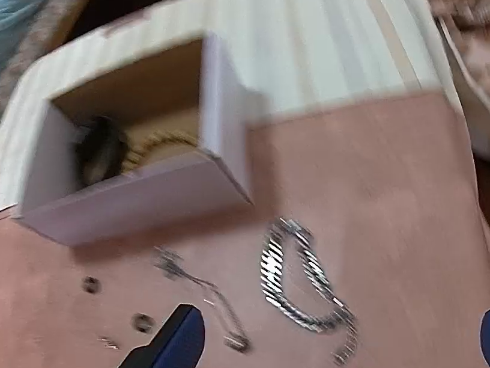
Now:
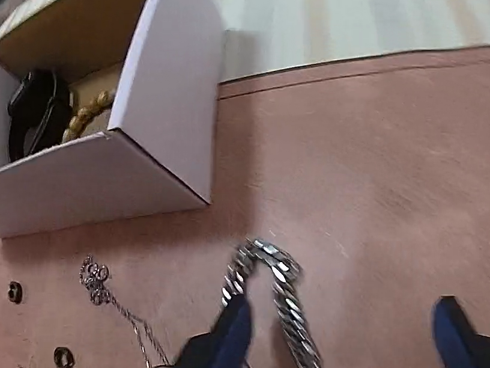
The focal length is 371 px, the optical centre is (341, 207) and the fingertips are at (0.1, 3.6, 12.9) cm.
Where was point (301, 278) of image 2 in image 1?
[314, 240]
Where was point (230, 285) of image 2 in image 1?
[270, 249]
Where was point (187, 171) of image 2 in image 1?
[241, 181]
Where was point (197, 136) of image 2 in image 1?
[240, 159]
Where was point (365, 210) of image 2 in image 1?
[349, 197]
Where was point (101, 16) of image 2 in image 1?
[148, 81]
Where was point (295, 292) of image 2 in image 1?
[311, 249]
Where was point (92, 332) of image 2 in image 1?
[168, 299]
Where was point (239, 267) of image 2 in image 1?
[275, 237]
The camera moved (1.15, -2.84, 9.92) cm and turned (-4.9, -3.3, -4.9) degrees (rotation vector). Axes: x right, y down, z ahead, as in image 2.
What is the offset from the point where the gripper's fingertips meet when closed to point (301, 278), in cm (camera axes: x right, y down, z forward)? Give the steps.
In image 1: (314, 240)
Lens distortion: small
Without the rotation = (314, 240) rotated by (4.9, 3.3, 4.9) degrees = (334, 207)
Parallax in y = 207 - 278 = -71 px
Pixels from centre = 207 - 207 = 0 px
Depth = (focal length * move down - pixels from centre * move ahead) / parallax = (371 * (-2.84) - 0 * 9.92) / (-71) = (-1053.64 - 0) / (-71) = -1053.64 / (-71) = 14.8 cm
Right of the camera = (x - centre x) * depth / focal length = (301 - 341) * 14.8 / 371 = -1.6 cm
Down from the camera = (y - centre y) * depth / focal length = (278 - 207) * 14.8 / 371 = 2.8 cm
Offset = (right, down, depth) - fingertips = (-1.6, 2.8, 14.8) - (0.1, 3.6, 12.9) = (-1.7, -0.8, 1.9) cm
Between the fingers? no
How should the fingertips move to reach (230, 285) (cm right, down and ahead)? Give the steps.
In image 1: (270, 249)
Lens distortion: small
Without the rotation = (270, 249) rotated by (4.9, 3.3, 4.9) degrees = (290, 212)
Parallax in y = 212 - 285 = -73 px
Pixels from centre = 212 - 207 = 5 px
Depth = (focal length * move down - pixels from centre * move ahead) / parallax = (371 * (-2.84) - 5 * 9.92) / (-73) = (-1053.64 - 49.6) / (-73) = -1103.24 / (-73) = 15.1 cm
Right of the camera: about -4.8 cm
Down from the camera: about 3.3 cm
Offset = (right, down, depth) - fingertips = (-4.8, 3.3, 15.1) - (0.1, 3.6, 12.9) = (-4.9, -0.3, 2.2) cm
Between the fingers? no
